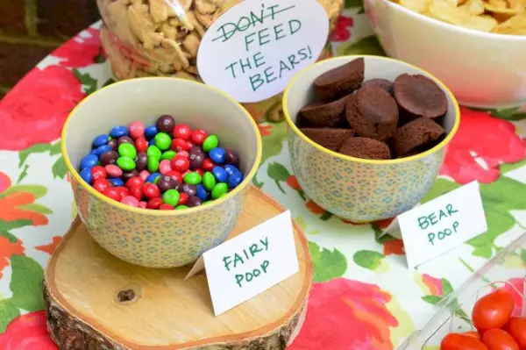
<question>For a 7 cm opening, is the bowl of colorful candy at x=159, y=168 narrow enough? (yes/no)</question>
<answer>no</answer>
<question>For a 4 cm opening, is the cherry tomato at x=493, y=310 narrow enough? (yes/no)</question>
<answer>yes</answer>
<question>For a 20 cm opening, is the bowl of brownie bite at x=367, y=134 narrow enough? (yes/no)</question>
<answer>yes</answer>
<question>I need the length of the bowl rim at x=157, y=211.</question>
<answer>13.5 cm</answer>
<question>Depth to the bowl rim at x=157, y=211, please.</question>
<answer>65.9 cm</answer>
